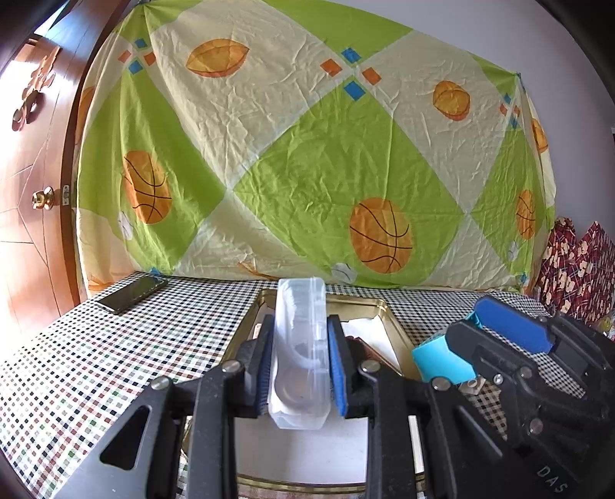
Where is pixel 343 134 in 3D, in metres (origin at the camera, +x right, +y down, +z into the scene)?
(0.084, -0.251, 0.407)

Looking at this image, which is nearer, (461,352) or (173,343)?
(461,352)

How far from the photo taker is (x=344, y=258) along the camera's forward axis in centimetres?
48.3

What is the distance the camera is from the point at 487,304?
105 mm

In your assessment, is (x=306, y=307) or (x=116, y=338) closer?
(x=306, y=307)

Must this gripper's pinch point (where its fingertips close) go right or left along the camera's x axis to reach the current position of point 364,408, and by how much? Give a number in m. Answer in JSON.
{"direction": "right", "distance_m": 0.021}

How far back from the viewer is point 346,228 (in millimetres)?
460

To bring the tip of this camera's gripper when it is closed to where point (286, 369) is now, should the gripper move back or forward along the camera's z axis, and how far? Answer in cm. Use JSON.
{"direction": "back", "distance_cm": 3.7}

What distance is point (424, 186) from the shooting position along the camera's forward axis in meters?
0.45

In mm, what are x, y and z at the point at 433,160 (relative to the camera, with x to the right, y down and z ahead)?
(299, -230, 430)

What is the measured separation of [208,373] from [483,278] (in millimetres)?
707

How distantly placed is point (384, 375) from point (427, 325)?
0.37 metres

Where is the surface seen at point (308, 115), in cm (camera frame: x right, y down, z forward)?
(1.4, -28.6, 39.2)

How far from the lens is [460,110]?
397mm

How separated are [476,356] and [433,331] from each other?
32.0 cm

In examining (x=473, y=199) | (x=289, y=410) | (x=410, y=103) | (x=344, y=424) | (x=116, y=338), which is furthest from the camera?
(x=473, y=199)

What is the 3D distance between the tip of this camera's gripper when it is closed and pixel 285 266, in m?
0.38

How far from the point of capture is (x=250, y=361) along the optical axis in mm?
82

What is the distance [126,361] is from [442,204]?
647mm

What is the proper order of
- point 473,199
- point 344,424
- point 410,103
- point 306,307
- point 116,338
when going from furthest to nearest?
point 473,199 > point 410,103 > point 116,338 > point 344,424 > point 306,307

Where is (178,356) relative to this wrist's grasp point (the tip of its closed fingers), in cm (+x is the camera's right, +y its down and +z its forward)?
(-15.1, 8.2, 11.6)

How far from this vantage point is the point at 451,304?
0.46 metres

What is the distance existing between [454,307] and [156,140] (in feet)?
2.46

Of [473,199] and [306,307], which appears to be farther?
[473,199]

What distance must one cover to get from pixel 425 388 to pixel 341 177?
422 mm

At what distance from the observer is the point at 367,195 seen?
17.50 inches

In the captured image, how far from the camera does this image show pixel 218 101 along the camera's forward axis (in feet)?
1.21
